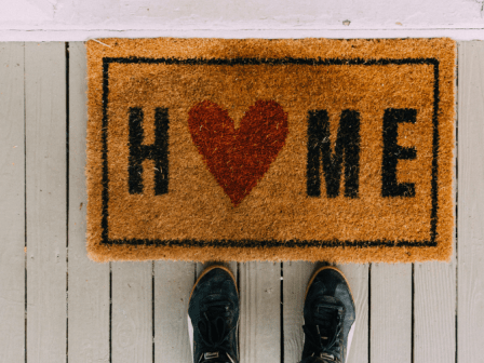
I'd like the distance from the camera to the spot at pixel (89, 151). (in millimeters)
985 millimeters.

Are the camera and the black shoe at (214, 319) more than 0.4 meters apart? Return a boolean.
True

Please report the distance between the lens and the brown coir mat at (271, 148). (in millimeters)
990 millimeters.

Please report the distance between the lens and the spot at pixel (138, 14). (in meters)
0.905 meters.

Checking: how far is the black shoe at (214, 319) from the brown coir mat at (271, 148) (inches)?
14.7 inches.

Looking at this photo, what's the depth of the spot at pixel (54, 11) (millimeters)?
901 millimeters.

